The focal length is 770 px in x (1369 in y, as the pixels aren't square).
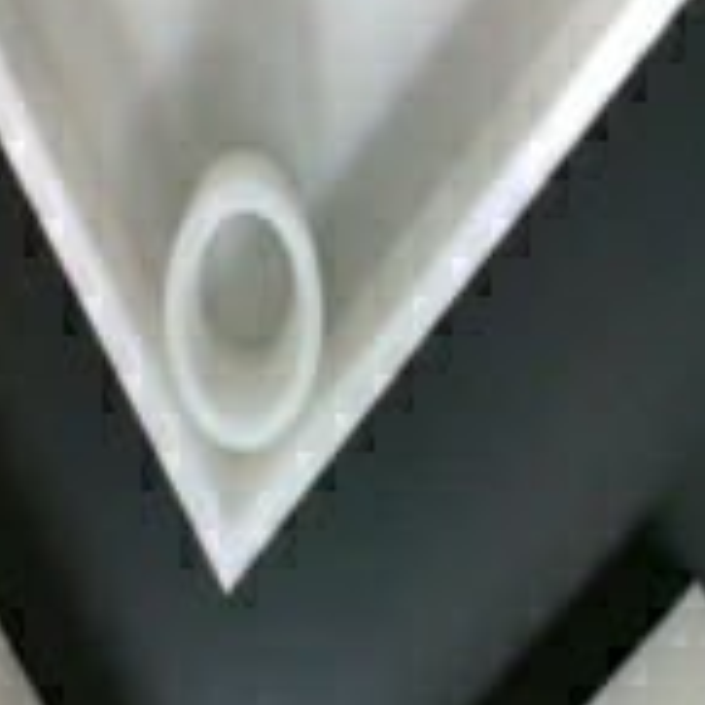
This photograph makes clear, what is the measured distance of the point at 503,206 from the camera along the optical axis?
152 mm

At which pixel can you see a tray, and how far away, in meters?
[386,17], 0.172 meters

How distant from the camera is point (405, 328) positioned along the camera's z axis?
0.504 ft

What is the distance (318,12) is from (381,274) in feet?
0.116

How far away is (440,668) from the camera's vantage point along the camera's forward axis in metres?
0.201

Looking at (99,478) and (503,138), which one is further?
(99,478)

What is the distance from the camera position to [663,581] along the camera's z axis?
20.3 centimetres

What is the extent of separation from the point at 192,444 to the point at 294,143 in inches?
1.84

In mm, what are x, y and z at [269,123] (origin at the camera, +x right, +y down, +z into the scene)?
(-19, -29, 173)

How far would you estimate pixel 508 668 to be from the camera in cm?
20.3

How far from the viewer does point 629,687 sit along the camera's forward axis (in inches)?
7.77

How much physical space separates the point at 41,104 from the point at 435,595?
0.376ft

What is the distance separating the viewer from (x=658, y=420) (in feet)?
0.645

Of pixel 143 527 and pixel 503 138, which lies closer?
pixel 503 138

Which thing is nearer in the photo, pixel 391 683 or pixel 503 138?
pixel 503 138

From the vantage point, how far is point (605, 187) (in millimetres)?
186

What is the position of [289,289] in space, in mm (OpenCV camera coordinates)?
(-15, -8, 177)

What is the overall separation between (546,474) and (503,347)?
0.073ft
